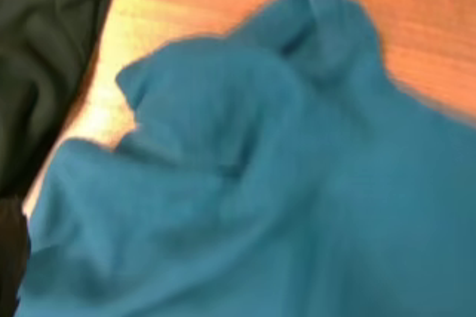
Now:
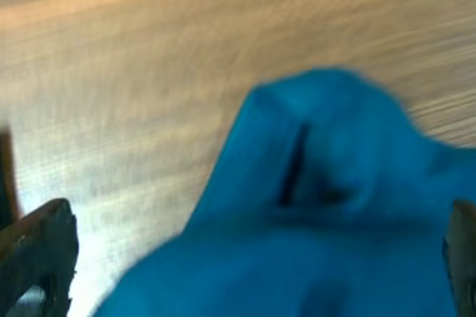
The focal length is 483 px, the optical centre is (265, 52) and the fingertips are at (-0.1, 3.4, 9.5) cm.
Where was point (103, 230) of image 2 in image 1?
[162, 21]
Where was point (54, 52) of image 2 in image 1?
out of view
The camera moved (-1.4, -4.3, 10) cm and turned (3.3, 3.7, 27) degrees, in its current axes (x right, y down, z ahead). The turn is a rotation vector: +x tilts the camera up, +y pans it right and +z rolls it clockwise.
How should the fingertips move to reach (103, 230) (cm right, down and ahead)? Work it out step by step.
In image 1: (162, 21)
Lens distortion: small
Without the rotation = (162, 21) rotated by (-3.3, -3.7, -27) degrees = (133, 106)
Shift in y = 106 - 230 = -124 px
Pixels from centre = 106 - 52 = 54 px
Depth = (focal length * move down - pixels from centre * move ahead) / shift = (483 * (-4.3) - 54 * 10) / (-124) = (-2076.9 - 540) / (-124) = -2616.9 / (-124) = 21.1 cm
Right of the camera = (x - centre x) * depth / focal length = (103 - 265) * 21.1 / 483 = -7.1 cm
Down from the camera = (y - centre y) * depth / focal length = (230 - 52) * 21.1 / 483 = 7.8 cm
From the fingertips = (right, down, depth) - fingertips = (-7.1, 7.8, 21.1) - (-0.1, 3.4, 9.5) = (-7.0, 4.4, 11.6) cm
Would closing now pinch that exact spot? no
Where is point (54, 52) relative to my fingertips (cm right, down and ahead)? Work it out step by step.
In image 1: out of view, so can't triangulate
Estimated depth: about 22.7 cm
Right of the camera = (x - centre x) * depth / focal length = (54 - 265) * 22.7 / 483 = -9.9 cm
Down from the camera = (y - centre y) * depth / focal length = (52 - 52) * 22.7 / 483 = 0.0 cm
From the fingertips = (right, down, depth) - fingertips = (-9.9, 0.0, 22.7) - (-0.1, 3.4, 9.5) = (-9.8, -3.4, 13.2) cm
Would closing now pinch that exact spot? no
